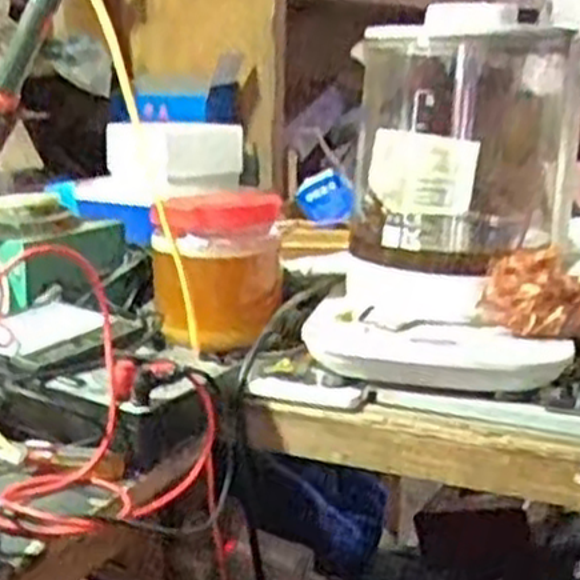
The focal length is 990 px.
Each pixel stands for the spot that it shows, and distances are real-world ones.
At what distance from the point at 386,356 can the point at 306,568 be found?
0.567ft

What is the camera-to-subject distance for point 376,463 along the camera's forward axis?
615 millimetres

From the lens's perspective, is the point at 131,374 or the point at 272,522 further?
the point at 272,522

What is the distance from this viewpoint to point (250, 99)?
47.90 inches

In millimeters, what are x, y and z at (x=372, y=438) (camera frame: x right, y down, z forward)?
(51, 92, 612)

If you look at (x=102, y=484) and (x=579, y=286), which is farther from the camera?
(x=579, y=286)

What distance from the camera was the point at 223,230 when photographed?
69.2cm

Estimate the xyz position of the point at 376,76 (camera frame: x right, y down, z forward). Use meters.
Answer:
(0.061, -0.152, 0.739)

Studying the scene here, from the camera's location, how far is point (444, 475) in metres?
0.596

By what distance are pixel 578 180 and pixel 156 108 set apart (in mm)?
1183

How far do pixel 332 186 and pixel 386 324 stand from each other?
0.907ft

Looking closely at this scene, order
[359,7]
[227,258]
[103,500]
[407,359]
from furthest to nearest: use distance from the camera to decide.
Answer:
[359,7]
[227,258]
[407,359]
[103,500]

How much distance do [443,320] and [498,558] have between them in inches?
16.35

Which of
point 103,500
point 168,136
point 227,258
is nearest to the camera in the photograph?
point 103,500

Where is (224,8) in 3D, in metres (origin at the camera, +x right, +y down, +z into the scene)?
(-0.077, -0.320, 1.168)

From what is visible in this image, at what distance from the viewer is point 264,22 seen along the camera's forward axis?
115.1 centimetres

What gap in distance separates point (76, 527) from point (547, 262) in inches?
14.09

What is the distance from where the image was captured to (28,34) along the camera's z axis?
67.3 centimetres

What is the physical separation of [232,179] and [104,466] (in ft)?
1.553

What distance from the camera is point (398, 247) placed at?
0.683m

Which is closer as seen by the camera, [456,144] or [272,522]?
[456,144]

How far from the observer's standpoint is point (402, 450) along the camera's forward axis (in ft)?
1.983

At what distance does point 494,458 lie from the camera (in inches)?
22.82
